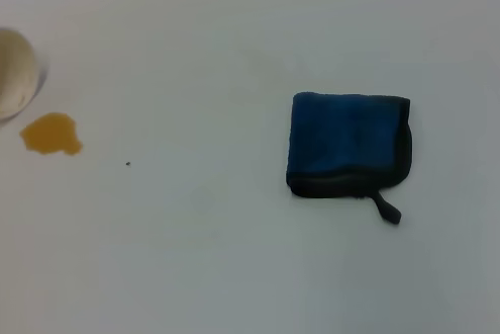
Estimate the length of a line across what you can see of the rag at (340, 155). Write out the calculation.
Physical span ≈ 11.4 cm
Endpoints: (288, 151), (411, 161)
Span in the image = √((411 − 288)² + (161 − 151)²) = 123 px
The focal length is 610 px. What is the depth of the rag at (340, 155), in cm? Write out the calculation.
Depth = focal length × physical span / span in the image = 610 × 11.4 / 123 = 56.5 cm
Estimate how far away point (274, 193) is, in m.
0.567
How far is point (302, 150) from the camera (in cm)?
56.6
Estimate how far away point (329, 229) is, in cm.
54.5
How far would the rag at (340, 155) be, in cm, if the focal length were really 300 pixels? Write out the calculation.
Depth = focal length × physical span / span in the image = 300 × 11.4 / 123 = 27.8 cm
